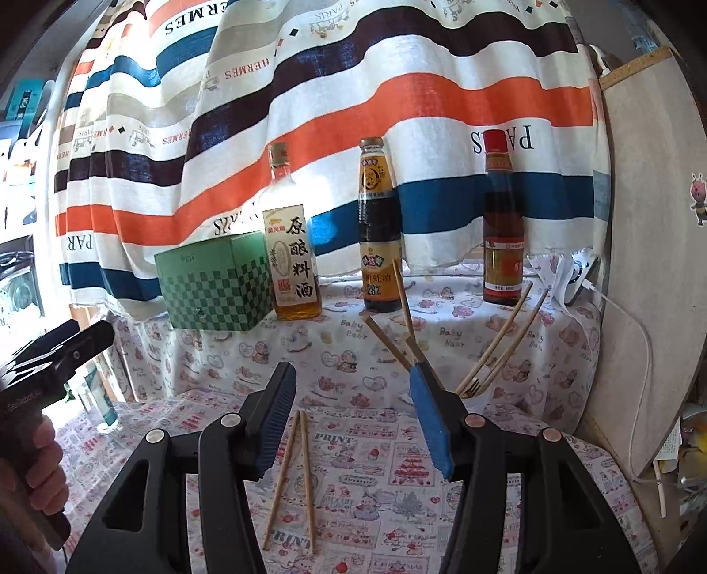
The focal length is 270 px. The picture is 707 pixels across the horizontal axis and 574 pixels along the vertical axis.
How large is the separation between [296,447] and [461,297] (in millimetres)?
331

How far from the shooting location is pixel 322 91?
1.028 ft

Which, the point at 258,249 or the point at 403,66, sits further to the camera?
the point at 258,249

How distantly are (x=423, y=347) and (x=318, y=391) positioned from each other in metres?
0.172

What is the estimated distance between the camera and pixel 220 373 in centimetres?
42.6

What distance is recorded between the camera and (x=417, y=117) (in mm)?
259

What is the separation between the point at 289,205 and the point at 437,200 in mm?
191

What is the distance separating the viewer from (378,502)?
0.763 feet

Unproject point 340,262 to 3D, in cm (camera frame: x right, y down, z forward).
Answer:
(-2.2, -5.6, 43.0)

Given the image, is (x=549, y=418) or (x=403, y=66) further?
(x=549, y=418)

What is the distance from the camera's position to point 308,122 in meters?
0.333

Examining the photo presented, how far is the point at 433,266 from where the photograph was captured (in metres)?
0.322

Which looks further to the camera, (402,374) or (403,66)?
(402,374)

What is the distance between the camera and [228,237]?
1.101 ft

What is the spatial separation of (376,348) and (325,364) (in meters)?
0.081

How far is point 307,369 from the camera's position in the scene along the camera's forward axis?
1.280 feet

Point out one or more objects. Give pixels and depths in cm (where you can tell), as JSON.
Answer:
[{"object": "clear cup", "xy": [479, 399]}, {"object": "printed tablecloth", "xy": [379, 450], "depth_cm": 31.4}, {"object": "green checkered box", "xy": [217, 285], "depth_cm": 35.0}, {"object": "striped curtain", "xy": [353, 110], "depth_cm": 32.9}]

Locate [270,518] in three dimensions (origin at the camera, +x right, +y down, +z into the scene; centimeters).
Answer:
(-8.9, 23.5, 20.7)
